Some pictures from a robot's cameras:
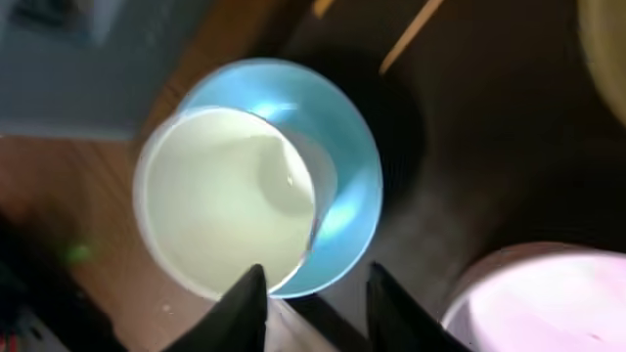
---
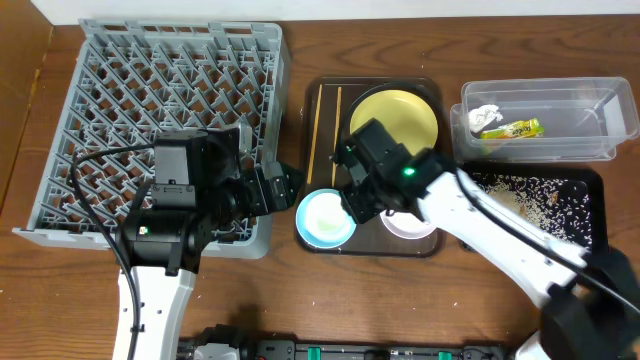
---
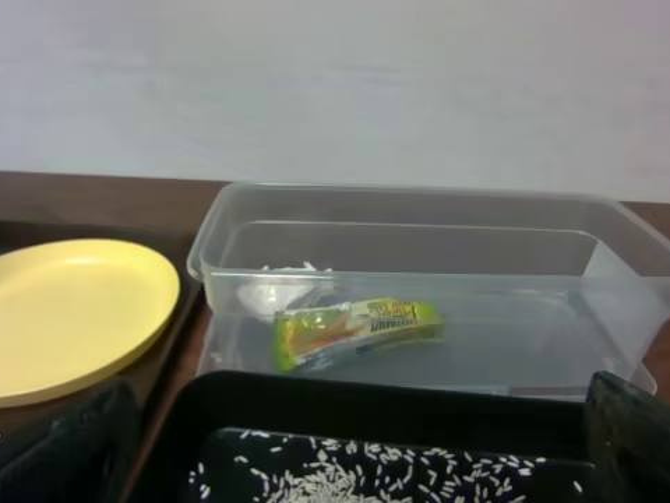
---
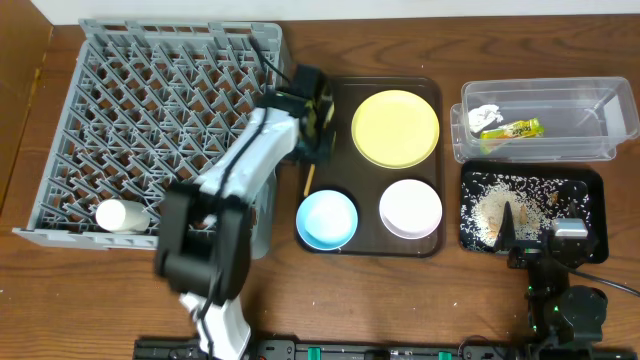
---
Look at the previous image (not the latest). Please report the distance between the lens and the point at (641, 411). ~0.07 m
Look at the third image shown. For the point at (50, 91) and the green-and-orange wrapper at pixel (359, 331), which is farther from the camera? The point at (50, 91)
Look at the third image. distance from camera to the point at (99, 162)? ~0.60 m
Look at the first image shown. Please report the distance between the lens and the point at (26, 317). ~0.27 m
